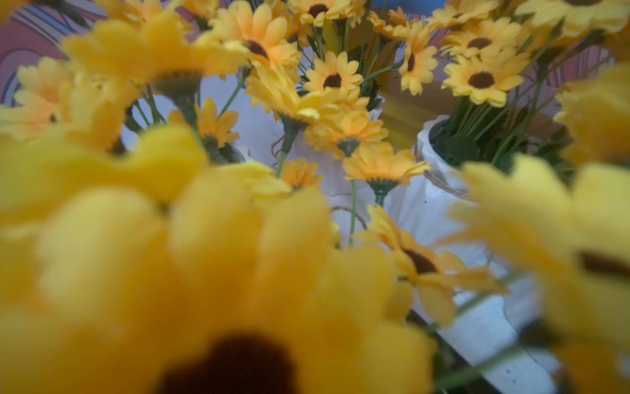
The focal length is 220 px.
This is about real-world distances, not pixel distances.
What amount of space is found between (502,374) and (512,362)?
11mm

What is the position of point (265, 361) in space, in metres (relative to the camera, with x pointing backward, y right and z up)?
(-0.035, -0.006, -0.025)

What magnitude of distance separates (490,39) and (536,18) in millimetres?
41

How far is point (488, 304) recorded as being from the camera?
16.0 centimetres

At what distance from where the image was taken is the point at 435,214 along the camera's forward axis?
0.159m

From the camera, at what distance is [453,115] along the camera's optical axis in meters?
0.148

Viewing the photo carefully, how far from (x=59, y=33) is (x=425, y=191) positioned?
1.858ft

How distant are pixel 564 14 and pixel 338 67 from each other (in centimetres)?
11.5

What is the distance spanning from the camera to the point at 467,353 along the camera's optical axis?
14.6 centimetres

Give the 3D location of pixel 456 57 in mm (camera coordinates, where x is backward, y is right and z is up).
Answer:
(-129, 89, 76)

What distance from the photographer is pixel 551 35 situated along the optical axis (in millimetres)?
98

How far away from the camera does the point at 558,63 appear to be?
0.109m

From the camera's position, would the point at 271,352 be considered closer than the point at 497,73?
Yes

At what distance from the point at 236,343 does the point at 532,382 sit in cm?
20.2

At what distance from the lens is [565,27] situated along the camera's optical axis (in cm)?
8.9

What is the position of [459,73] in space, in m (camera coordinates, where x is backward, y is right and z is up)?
(-0.124, 0.087, 0.065)

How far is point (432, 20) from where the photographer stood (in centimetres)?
14.1

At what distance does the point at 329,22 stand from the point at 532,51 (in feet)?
0.424

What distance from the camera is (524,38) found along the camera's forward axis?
0.111 meters
